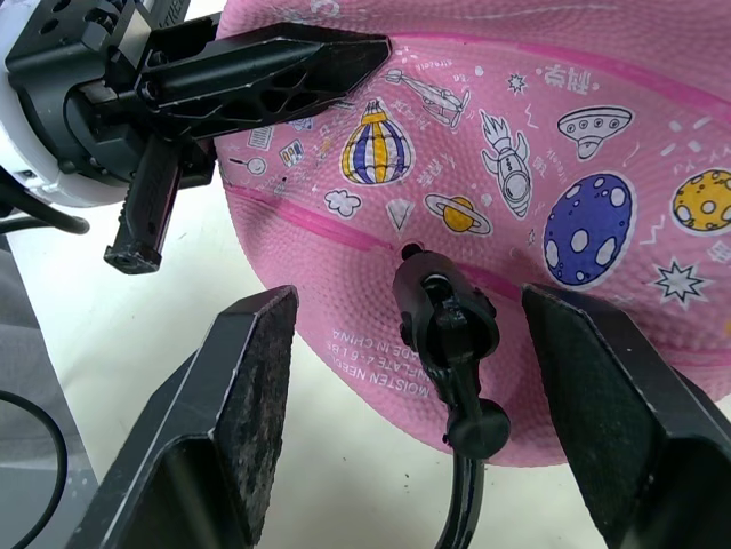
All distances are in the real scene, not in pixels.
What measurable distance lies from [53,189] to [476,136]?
0.417ft

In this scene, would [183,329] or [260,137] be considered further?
[183,329]

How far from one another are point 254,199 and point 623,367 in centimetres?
11.9

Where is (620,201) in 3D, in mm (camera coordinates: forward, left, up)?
(92, -53, 14)

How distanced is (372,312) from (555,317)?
2.06 inches

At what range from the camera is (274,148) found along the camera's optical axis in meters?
0.144

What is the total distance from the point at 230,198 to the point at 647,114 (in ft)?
0.400

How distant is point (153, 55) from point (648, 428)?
0.147 m

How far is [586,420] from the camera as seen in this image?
7.6 cm

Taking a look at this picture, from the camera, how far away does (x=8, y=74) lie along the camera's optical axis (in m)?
0.118

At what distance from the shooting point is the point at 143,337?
0.953 feet

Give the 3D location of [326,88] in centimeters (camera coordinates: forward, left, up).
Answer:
(13.2, 1.2, 5.4)

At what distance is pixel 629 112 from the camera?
9.0 centimetres

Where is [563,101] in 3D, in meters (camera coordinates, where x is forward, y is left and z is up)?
(0.101, -0.045, 0.038)

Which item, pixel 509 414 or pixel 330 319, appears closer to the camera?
pixel 509 414

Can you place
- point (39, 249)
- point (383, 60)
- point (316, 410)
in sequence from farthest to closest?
1. point (39, 249)
2. point (316, 410)
3. point (383, 60)

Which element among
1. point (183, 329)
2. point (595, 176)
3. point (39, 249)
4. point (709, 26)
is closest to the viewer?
point (709, 26)

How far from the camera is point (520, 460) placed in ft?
0.336

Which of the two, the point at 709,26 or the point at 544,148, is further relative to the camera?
the point at 544,148

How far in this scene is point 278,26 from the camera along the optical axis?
12.2 cm

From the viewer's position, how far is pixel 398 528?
187 millimetres

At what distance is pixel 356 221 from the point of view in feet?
0.435

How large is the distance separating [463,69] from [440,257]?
51 mm
